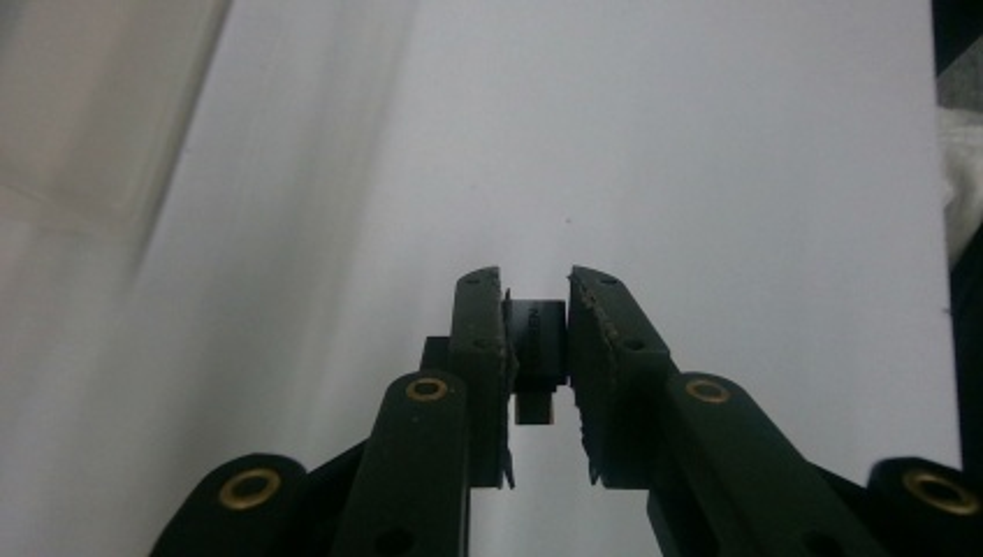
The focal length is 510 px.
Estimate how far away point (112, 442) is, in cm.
14.4
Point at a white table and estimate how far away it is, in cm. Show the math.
Location: (647, 140)
Edge pixels: (138, 281), (941, 228)
Size in pixels = sqrt((941 - 138)**2 + (281 - 228)**2) = 805 px
Real size ~ 27.0 cm
Distance from the camera = focal length * real size / size in pixels = 510 * 27.0 / 805 = 17.1 cm
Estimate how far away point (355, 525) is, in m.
0.05
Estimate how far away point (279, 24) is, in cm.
18.3
